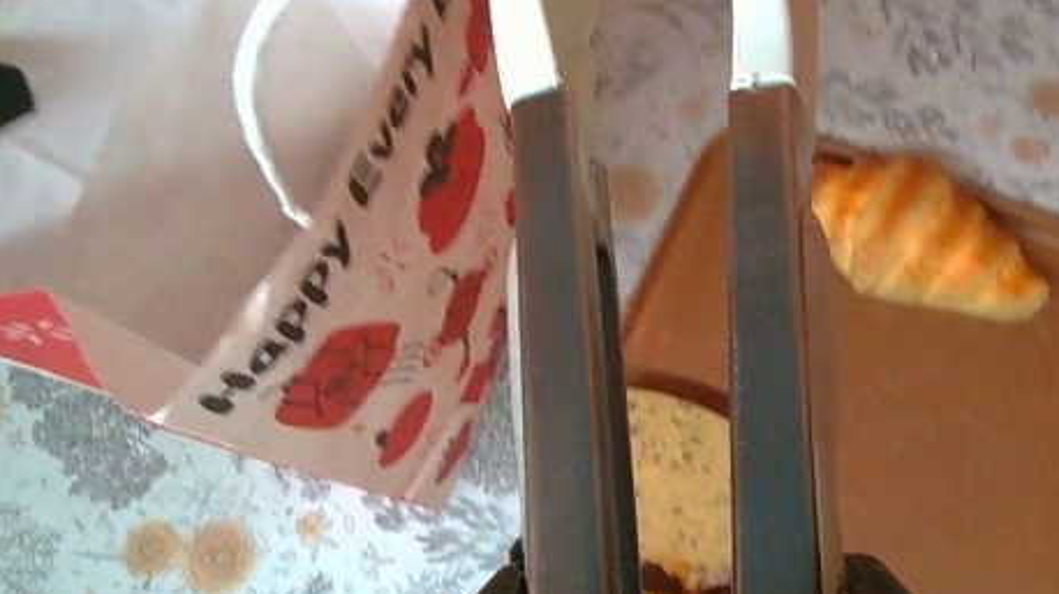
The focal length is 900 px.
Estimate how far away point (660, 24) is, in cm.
57.0
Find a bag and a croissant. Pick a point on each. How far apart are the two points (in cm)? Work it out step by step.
Bag: at (126, 246), depth ≈ 34.5 cm
Croissant: at (912, 241), depth ≈ 45.6 cm
Offset in the image plane ≈ 33.3 cm
Depth offset = 45.6 − 34.5 = 11.1 cm
Straight-line distance = √(offset in the image plane² + depth offset²) = √(33.3² + 11.1²) = 35.1 cm
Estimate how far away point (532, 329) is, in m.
0.089
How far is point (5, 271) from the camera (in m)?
0.294
